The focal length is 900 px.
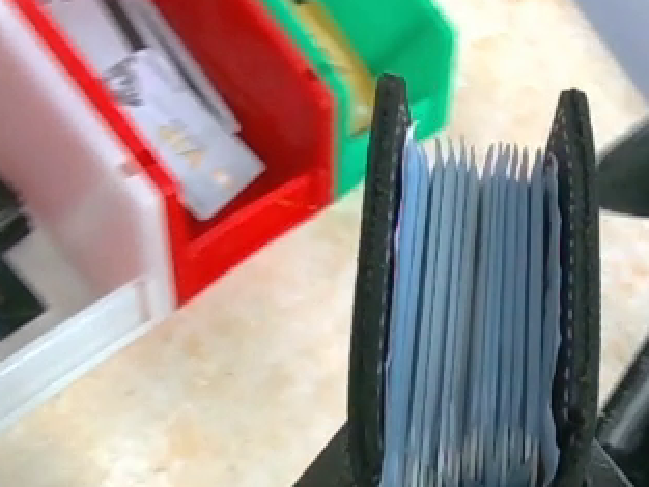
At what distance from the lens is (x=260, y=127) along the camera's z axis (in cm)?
50.1

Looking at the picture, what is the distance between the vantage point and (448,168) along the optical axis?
0.396 feet

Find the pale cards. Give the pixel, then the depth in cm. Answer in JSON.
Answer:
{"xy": [152, 94], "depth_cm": 48.0}

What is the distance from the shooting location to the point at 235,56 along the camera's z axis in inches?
19.40

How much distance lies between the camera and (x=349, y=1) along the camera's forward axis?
58.0 cm

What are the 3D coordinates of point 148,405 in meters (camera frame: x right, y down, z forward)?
(-0.081, 0.077, 0.437)

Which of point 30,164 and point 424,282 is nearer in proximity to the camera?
point 424,282

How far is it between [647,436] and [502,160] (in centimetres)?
54.7

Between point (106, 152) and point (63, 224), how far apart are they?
0.058 m

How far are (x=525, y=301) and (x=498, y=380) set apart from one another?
0.011 m

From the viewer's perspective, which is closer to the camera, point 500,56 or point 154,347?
point 154,347

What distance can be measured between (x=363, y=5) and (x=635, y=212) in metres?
0.392

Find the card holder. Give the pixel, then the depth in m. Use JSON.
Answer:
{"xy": [471, 342], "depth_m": 0.108}

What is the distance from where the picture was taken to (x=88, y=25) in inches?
18.95

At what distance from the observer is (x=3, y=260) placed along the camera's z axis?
1.336 feet

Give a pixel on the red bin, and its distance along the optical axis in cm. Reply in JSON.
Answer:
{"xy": [266, 208], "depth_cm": 46.5}

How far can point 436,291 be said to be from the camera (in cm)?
11.0

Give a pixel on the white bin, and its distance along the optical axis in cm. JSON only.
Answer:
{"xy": [17, 374], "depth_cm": 37.0}

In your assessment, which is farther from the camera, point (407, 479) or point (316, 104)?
point (316, 104)

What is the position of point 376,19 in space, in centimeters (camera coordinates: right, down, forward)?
(3.5, -13.9, 57.5)

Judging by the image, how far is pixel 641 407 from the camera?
2.017 feet
